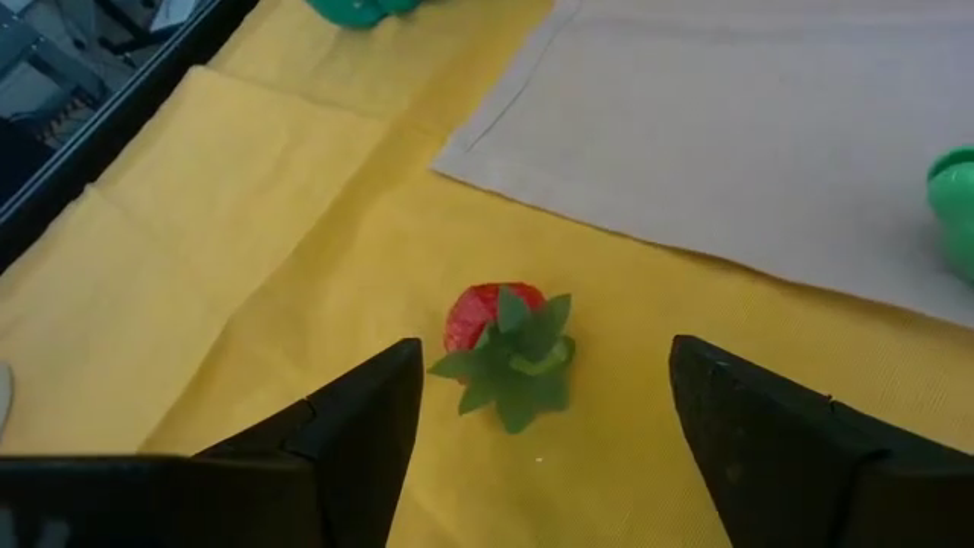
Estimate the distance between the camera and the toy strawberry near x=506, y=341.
From the lens, the toy strawberry near x=506, y=341 is about 12.3 cm away.
